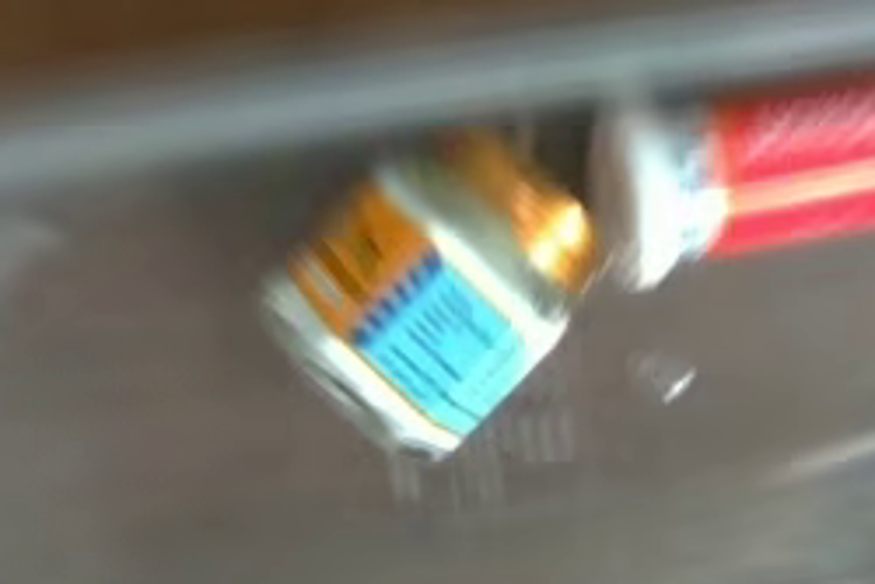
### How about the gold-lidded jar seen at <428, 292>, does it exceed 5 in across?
no

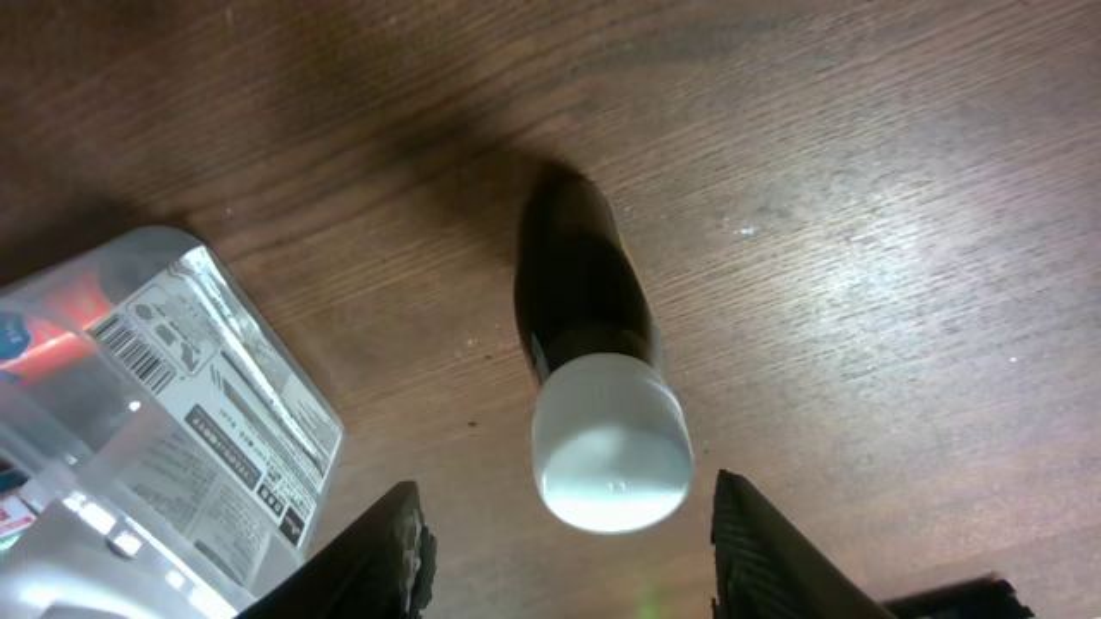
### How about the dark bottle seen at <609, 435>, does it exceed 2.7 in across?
no

